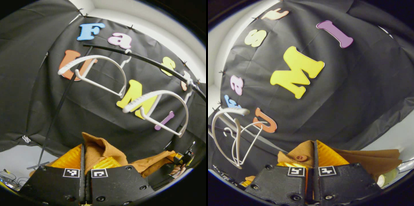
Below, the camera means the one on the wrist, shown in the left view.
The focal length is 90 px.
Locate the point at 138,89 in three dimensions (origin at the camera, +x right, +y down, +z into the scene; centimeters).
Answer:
(27.5, -11.6, 67.0)

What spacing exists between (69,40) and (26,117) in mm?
964

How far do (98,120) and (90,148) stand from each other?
0.644 meters

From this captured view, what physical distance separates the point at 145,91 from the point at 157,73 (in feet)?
0.758

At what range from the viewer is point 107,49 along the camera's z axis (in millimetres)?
287

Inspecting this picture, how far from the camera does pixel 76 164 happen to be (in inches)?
2.78

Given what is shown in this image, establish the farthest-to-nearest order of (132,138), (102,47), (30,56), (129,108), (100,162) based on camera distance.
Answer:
(132,138)
(30,56)
(102,47)
(129,108)
(100,162)

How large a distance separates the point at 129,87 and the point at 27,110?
37.44 inches

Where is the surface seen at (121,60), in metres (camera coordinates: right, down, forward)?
(0.168, -0.390, 0.671)

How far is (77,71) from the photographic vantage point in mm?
151

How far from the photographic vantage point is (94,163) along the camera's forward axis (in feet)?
0.241

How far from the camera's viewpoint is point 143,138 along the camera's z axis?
30.40 inches

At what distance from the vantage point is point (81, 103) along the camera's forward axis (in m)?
0.708

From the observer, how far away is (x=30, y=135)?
763 mm

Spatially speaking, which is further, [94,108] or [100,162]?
[94,108]

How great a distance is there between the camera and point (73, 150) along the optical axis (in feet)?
0.323

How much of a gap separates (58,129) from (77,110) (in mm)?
330

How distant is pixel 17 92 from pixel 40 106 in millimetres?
284

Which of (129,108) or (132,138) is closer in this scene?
(129,108)

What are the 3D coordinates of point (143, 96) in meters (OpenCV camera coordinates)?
(0.065, -0.012, 0.137)

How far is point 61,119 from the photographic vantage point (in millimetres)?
748

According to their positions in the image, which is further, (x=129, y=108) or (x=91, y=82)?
(x=91, y=82)

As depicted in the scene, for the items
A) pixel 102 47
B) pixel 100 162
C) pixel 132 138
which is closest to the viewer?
pixel 100 162
